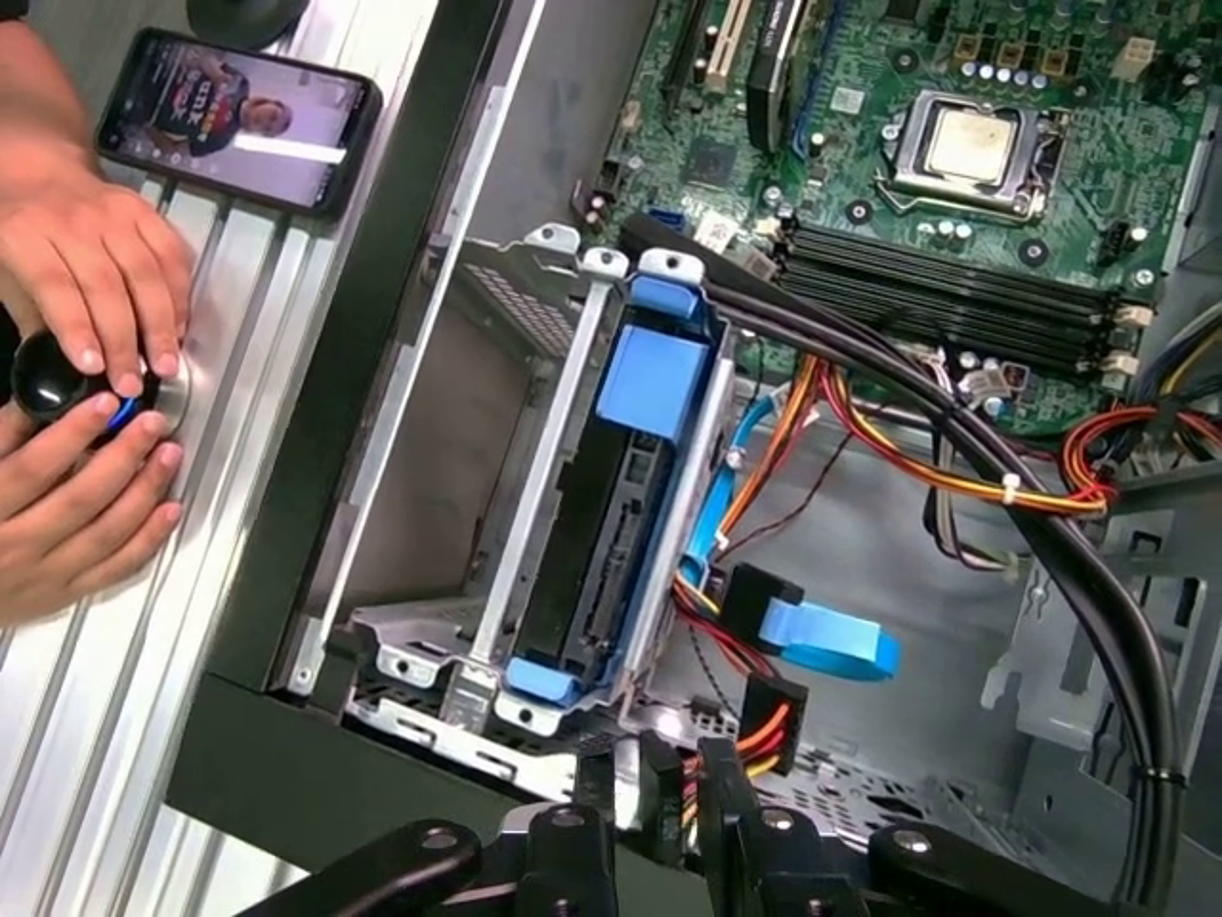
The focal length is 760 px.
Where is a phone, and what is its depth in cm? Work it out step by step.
Location: (264, 128)
Edge pixels: (219, 190), (257, 53)
Size in the image = √((257 − 219)² + (190 − 53)²) = 142 px
Physical size ≈ 8.0 cm
Depth = focal length × physical size / size in the image = 760 × 8.0 / 142 = 42.8 cm
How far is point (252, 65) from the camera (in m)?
0.413
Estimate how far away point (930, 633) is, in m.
0.327
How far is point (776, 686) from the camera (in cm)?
19.3
